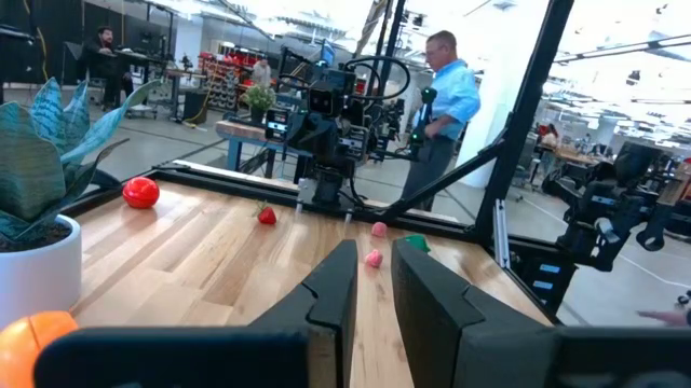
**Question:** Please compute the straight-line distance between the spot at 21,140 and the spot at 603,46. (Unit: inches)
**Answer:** Somewhere around 185.6 inches.

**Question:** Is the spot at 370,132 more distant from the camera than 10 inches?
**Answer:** yes

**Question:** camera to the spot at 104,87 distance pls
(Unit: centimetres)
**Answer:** The spot at 104,87 sits about 386.6 centimetres away.

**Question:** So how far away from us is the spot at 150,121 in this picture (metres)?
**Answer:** The depth is 4.489 metres.

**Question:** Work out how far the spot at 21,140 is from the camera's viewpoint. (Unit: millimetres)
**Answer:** The depth is 252 millimetres.

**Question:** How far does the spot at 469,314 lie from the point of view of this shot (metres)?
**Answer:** It's about 0.063 metres away.

